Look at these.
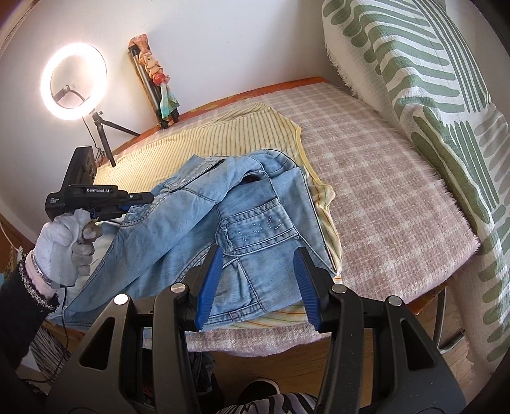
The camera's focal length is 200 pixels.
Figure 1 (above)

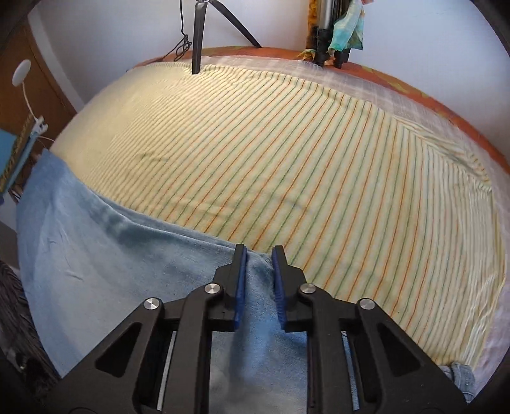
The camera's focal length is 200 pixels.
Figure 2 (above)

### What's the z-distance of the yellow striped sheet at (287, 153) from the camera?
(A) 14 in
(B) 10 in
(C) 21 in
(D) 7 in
D

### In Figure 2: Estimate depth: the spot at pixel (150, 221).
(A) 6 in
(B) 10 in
A

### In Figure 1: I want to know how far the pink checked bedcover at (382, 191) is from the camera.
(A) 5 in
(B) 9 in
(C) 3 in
B

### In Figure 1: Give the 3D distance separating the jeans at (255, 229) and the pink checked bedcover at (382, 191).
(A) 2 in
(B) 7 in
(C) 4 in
B

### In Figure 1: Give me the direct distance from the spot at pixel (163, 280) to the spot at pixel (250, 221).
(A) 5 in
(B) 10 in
A

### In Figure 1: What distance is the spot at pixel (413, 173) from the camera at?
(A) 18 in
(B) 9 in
B

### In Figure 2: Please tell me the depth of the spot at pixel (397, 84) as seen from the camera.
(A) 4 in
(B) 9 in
B

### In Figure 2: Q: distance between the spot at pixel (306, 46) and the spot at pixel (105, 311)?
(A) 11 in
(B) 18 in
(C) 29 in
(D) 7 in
B

